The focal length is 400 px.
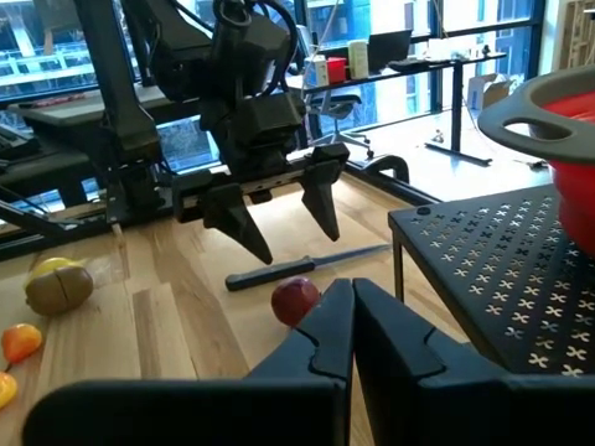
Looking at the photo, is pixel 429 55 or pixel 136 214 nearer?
pixel 136 214

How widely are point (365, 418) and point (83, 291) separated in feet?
1.171

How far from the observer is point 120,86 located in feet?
1.954

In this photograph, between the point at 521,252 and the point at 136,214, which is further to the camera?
the point at 136,214

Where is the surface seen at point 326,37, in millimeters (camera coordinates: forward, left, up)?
(3719, -276, 1727)

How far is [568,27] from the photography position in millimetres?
4582

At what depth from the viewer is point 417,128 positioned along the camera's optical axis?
3.922m

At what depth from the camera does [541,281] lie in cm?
18.5

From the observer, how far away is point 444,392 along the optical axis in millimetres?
48

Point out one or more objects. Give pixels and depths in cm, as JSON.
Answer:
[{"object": "thin dark knife", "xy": [304, 265], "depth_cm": 48.1}]

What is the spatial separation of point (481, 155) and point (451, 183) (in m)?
0.680

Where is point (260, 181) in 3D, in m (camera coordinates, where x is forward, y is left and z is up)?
(0.395, 0.035, 0.041)

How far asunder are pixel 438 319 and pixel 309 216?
0.962 feet

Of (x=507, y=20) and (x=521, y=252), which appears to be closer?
(x=521, y=252)

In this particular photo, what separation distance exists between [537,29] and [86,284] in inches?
231.97

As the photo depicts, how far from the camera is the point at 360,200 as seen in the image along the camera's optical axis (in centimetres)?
65.7

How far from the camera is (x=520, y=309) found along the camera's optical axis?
0.171 metres

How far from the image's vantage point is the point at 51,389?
1.199ft
